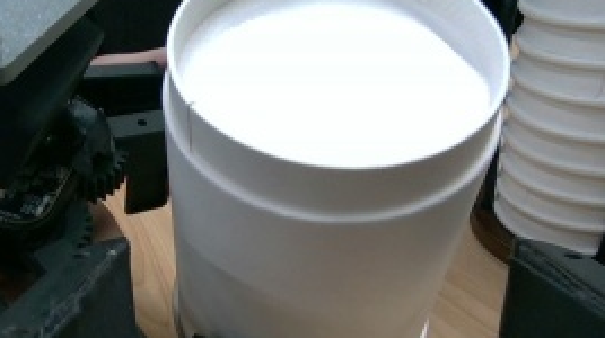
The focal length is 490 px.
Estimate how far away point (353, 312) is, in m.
0.091
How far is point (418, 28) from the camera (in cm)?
8.5
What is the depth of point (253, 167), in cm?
6.8
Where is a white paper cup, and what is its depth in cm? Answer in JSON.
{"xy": [319, 228], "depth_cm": 7.2}
